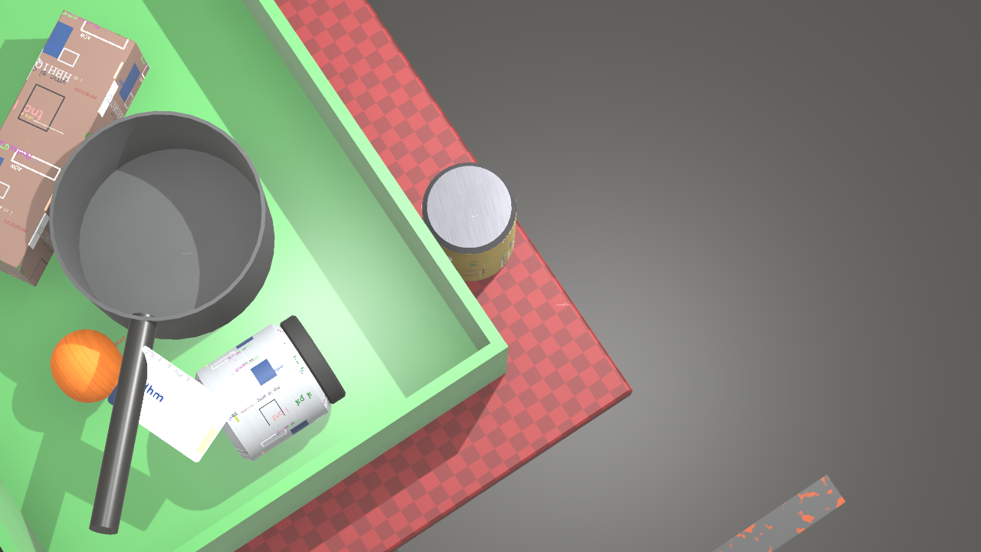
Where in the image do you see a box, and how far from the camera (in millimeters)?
(53, 126), 1603 millimeters

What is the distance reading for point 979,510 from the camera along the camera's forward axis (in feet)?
7.532

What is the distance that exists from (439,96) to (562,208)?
0.667 ft

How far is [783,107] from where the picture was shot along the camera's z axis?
2.397 meters

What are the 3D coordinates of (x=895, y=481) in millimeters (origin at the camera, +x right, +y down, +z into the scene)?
(469, 237, 2303)

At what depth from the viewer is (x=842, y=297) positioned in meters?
2.348

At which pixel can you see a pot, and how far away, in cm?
[158,251], 165.0 cm

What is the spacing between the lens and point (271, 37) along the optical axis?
1.657 metres

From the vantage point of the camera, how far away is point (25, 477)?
161.4 centimetres

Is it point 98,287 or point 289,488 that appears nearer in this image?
point 289,488

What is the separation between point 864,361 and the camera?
2.332m

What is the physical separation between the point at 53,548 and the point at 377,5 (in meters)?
1.010

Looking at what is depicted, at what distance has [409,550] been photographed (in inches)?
89.91

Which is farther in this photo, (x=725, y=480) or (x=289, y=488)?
(x=725, y=480)

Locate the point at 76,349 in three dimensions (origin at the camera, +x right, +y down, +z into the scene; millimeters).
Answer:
(-328, 58, 1577)

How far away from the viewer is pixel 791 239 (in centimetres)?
236.2

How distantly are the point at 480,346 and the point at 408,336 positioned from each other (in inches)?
2.78

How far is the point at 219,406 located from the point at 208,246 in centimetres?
17.0
